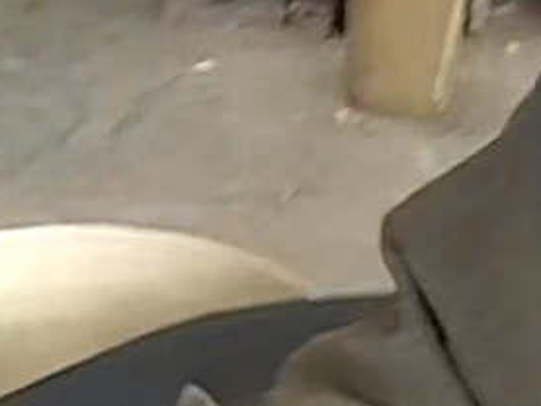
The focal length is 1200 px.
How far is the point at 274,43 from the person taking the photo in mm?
2053

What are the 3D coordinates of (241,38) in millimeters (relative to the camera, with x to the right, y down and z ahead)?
(-48, -276, 2013)

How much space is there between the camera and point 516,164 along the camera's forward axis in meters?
0.351

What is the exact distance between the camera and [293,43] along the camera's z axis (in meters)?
2.080

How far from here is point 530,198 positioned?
1.081 ft

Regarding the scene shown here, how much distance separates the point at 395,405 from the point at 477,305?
0.048 meters

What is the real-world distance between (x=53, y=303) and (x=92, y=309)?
25mm

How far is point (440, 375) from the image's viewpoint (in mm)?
355

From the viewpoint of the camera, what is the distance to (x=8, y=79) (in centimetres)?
181.8

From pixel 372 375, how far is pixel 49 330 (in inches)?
16.65

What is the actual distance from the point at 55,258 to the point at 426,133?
1.108m

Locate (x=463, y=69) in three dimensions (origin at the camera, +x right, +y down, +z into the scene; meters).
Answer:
(0.301, -0.209, 1.845)

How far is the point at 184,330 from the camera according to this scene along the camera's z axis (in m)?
0.609

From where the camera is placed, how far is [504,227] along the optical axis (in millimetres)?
338

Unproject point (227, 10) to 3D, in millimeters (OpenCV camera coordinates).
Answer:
(-72, -328, 2051)

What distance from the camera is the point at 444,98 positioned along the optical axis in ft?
6.055
